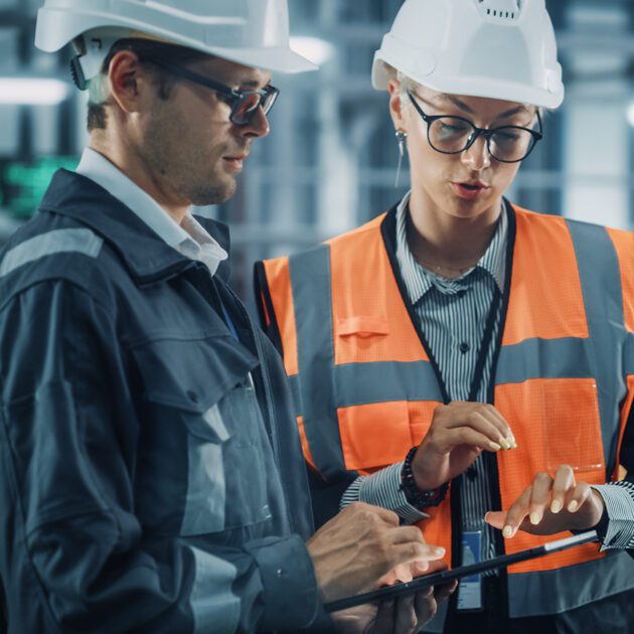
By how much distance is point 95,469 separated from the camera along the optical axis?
1.23 metres

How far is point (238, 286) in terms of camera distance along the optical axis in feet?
29.7

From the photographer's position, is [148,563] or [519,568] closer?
[148,563]

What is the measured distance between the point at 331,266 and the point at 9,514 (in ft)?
3.80

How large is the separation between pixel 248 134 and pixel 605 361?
98cm

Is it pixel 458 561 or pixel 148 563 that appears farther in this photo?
pixel 458 561

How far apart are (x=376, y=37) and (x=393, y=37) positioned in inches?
226

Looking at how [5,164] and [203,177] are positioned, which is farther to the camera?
[5,164]

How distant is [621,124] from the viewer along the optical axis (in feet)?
33.6

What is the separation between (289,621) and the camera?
138cm

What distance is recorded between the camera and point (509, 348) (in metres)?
2.06

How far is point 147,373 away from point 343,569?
1.43ft

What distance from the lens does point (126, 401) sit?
49.9 inches

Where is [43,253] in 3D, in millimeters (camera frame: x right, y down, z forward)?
(-375, -88, 1295)

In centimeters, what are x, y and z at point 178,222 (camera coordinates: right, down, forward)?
(-24, -16, 163)

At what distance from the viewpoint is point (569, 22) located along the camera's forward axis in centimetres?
1029

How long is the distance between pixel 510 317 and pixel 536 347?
0.09 meters

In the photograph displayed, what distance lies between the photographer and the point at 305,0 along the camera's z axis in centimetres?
1007

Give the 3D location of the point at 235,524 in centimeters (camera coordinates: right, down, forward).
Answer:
(-12, 31, 141)

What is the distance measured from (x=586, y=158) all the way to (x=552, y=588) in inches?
348

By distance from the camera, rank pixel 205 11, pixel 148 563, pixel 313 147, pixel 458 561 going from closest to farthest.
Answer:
pixel 148 563 < pixel 205 11 < pixel 458 561 < pixel 313 147

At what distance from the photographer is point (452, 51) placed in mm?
2092

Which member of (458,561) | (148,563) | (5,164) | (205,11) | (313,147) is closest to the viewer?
(148,563)
